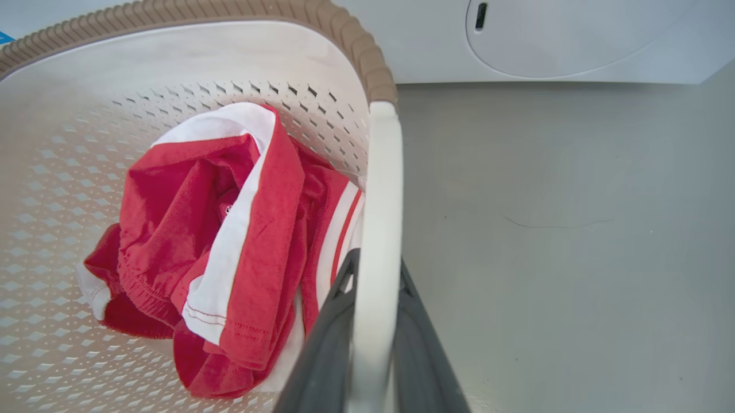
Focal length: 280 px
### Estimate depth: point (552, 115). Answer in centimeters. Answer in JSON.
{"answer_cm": 22.9}

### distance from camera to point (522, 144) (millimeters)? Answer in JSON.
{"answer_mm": 231}

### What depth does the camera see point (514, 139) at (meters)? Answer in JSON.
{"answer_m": 0.233}

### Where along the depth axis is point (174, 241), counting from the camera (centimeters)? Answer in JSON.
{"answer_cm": 16.4}

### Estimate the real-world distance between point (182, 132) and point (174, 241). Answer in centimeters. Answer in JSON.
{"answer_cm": 6.4}

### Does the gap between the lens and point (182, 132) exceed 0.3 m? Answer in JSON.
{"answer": false}

